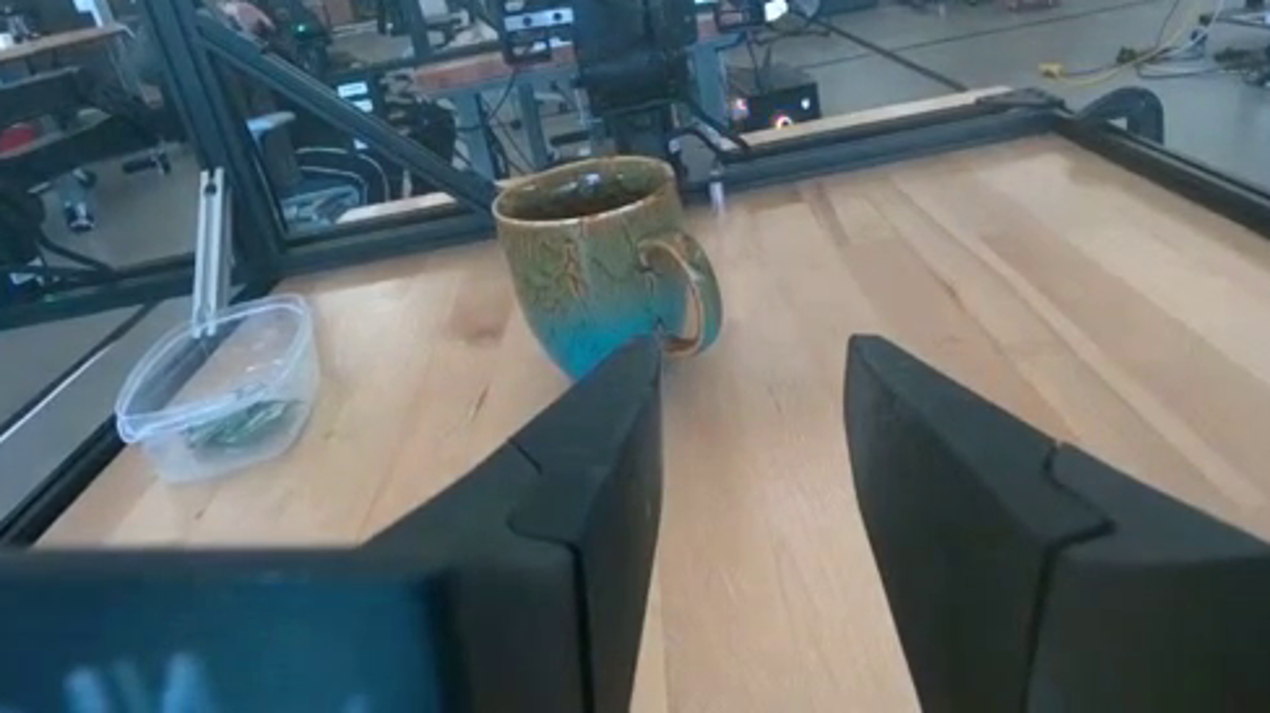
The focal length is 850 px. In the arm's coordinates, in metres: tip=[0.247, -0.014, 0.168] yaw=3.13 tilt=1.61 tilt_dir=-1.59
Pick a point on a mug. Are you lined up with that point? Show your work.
Mug: at (612, 271)
Spot straight below the gripper: below the picture
Offset right in the picture ≈ -0.061 m
Offset up in the picture ≈ 0.302 m
Picture right, in the arm's axes = (cos(yaw), sin(yaw)) = (cos(3.13), sin(3.13)) = (-1.000, 0.012)
Picture up, in the arm's axes = (-sin(yaw), cos(yaw)) = (-0.012, -1.000)
Move = offset right × picture right + offset up × picture up = -0.061 × (-1.000, 0.012) + 0.302 × (-0.012, -1.000) = (0.057, -0.303) m
New position = tip + move = (0.247, -0.014) + (0.057, -0.303) = (0.304, -0.317) m
Distance to move = √(0.057² + (-0.303)²) = 0.308 m
Lined up (within 0.02 m)? 0.308 ≥ 0.02, so no
